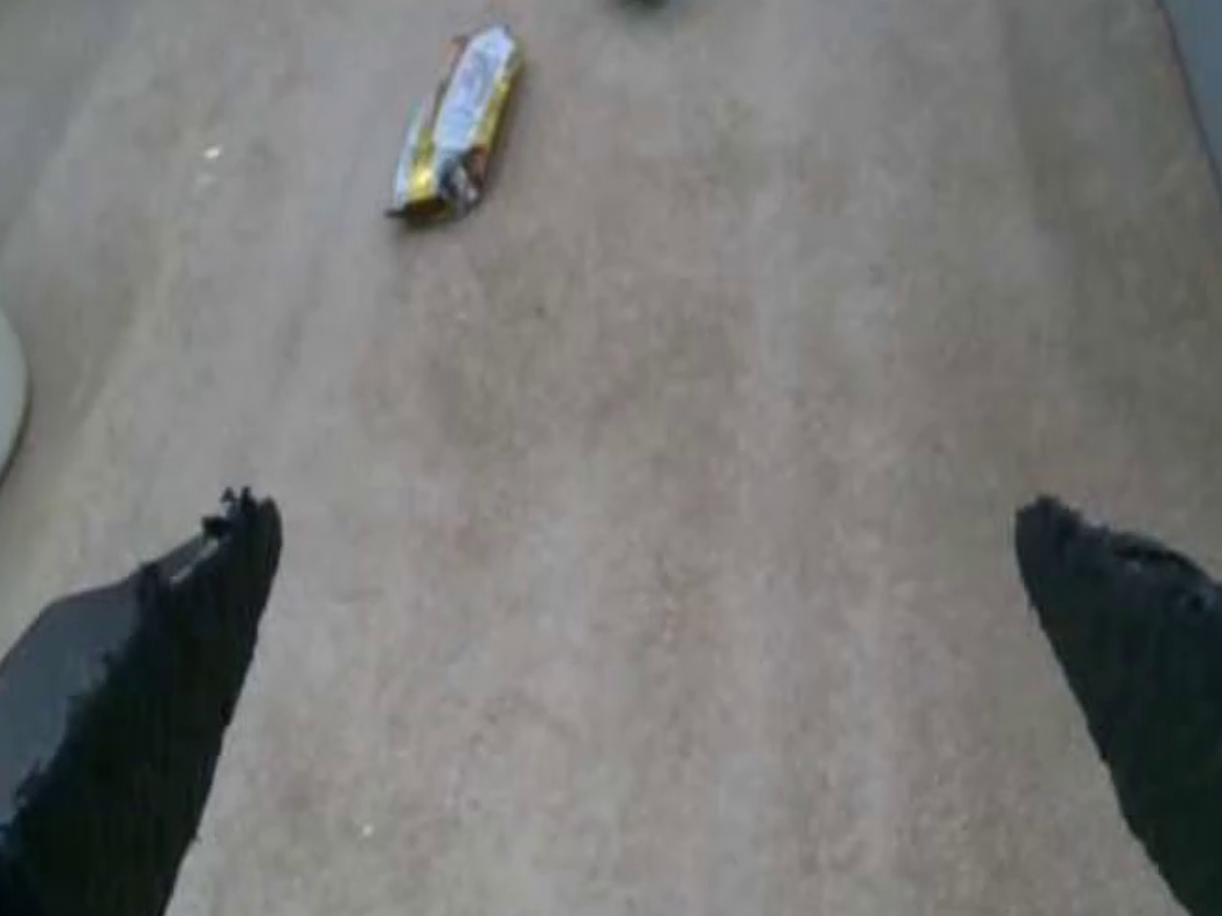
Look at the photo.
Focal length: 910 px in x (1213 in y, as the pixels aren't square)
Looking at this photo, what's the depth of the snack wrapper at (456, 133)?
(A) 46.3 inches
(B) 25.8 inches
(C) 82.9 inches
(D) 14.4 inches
(B)

